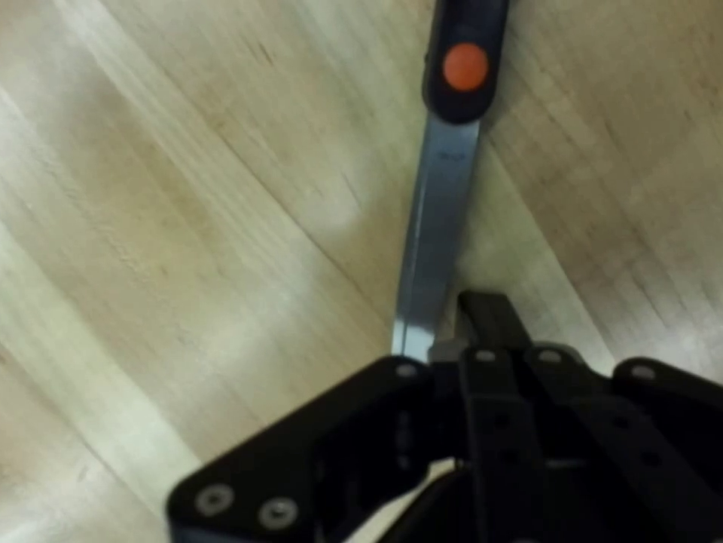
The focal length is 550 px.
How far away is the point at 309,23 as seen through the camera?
5.86 inches

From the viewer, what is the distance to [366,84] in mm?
152

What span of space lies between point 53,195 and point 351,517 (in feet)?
0.416

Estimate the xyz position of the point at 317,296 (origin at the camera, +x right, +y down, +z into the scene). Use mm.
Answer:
(-13, 7, 169)

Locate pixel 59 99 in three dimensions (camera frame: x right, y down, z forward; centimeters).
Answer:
(-8.4, -4.8, 15.8)

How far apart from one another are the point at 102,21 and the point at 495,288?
13.2cm

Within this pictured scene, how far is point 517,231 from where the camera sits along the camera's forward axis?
16.1cm

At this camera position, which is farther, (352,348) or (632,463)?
(352,348)

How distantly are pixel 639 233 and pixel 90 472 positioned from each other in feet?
0.631

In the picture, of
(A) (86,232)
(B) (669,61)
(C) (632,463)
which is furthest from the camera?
(A) (86,232)

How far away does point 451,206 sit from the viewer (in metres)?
0.153

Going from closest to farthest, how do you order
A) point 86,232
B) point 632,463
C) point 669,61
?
point 632,463
point 669,61
point 86,232

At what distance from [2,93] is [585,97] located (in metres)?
0.161

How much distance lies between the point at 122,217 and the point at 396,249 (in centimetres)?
8.1

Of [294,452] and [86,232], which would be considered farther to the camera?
[86,232]

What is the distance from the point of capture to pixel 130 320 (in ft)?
0.573

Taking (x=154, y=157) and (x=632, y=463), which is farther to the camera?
(x=154, y=157)

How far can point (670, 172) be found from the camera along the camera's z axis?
6.10 inches

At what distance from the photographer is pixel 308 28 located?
14.9 cm

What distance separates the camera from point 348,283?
6.61 inches

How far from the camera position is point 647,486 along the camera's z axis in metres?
0.078

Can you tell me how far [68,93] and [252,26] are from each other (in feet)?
0.180

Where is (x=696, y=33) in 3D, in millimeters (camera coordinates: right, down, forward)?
(90, -64, 145)
